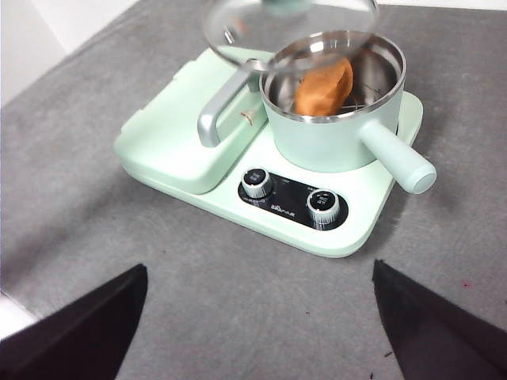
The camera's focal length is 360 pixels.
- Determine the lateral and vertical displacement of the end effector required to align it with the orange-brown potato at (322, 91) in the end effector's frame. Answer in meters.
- Right by 0.069 meters, then up by 0.030 meters
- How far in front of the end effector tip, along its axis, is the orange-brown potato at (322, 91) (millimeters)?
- 304 millimeters
